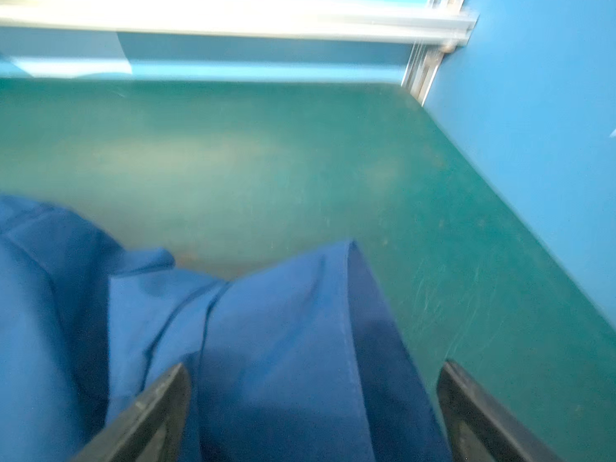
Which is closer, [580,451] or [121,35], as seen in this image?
[580,451]

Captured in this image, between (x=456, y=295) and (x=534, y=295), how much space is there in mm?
65

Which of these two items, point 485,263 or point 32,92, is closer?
point 485,263

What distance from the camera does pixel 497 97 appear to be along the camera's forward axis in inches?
12.08

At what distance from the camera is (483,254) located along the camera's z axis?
0.781 feet

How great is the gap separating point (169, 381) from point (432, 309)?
0.174m

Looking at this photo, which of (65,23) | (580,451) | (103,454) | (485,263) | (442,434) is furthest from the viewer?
(65,23)

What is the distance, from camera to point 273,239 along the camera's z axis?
0.728ft

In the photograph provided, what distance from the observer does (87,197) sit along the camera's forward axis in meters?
0.224

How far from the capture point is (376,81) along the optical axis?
0.418 m

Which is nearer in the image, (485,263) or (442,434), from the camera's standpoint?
(442,434)

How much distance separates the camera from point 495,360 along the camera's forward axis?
0.606ft

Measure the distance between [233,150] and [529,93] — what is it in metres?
0.299

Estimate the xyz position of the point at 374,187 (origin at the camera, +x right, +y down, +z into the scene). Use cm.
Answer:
(6.5, -4.1, 27.4)

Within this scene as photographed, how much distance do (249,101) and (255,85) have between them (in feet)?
0.137

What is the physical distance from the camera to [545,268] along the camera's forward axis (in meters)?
0.237

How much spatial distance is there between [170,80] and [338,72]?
0.229m

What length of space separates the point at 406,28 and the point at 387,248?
0.881 feet

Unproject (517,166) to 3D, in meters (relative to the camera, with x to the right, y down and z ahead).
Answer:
(0.219, -0.063, 0.292)

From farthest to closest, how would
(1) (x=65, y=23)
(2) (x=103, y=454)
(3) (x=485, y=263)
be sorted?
(1) (x=65, y=23)
(3) (x=485, y=263)
(2) (x=103, y=454)

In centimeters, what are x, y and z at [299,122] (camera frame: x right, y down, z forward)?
(-1.0, -12.2, 33.1)

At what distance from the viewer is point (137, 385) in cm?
12.5

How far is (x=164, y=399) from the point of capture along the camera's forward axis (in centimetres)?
8.5
